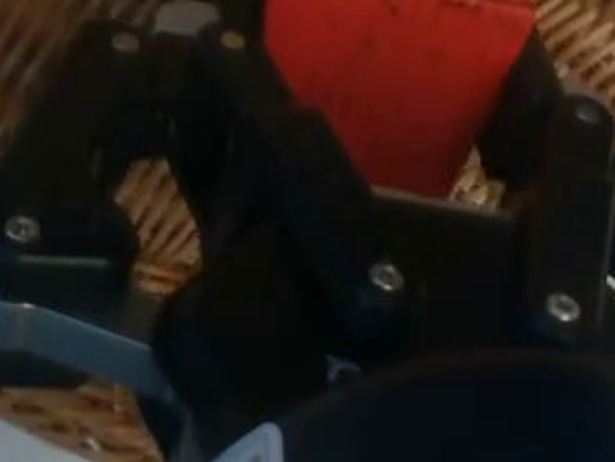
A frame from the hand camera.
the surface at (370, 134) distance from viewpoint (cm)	22.1
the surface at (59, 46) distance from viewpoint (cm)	30.4
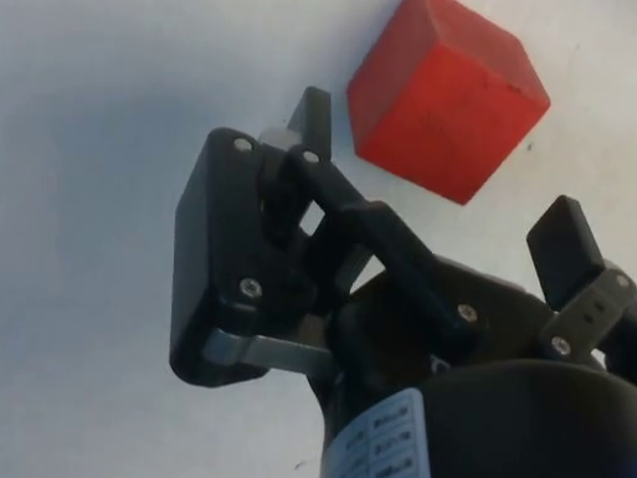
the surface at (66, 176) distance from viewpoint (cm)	32.7
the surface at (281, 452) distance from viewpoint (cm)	45.8
